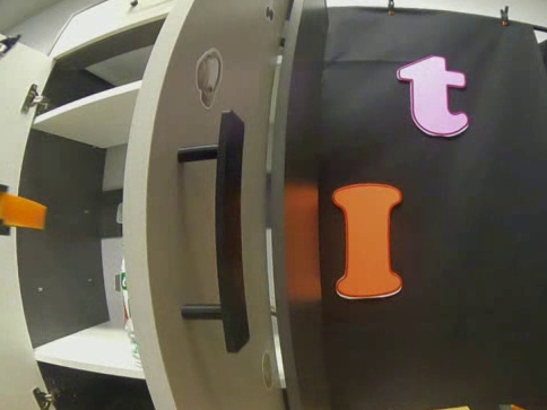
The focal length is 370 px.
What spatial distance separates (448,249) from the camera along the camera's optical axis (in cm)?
76.5

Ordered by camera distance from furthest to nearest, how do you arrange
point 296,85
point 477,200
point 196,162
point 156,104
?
1. point 477,200
2. point 296,85
3. point 196,162
4. point 156,104

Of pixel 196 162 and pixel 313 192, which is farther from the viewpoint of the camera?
pixel 313 192

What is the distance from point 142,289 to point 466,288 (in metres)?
0.79

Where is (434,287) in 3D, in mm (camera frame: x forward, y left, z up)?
(757, -374, -218)

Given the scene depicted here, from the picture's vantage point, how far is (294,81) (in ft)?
1.41

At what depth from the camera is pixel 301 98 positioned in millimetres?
491

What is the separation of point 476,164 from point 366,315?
509 mm

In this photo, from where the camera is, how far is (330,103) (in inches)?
35.25

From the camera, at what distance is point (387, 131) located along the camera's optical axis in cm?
84.7

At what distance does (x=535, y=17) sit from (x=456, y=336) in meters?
1.24

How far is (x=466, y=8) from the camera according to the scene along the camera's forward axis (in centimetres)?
93.6

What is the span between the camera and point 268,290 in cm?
39.8

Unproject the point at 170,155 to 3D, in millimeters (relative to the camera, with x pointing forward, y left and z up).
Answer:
(198, 60, 33)

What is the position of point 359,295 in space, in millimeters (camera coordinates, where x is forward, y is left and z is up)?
(778, -194, -235)

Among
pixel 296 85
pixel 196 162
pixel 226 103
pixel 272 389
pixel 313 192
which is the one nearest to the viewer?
pixel 196 162

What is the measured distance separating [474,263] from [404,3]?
975mm

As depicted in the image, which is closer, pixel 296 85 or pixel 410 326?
pixel 296 85

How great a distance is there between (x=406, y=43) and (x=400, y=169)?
45.4 cm

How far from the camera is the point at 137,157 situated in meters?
0.18

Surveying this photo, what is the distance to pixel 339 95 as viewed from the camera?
895mm

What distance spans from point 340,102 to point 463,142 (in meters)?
0.34
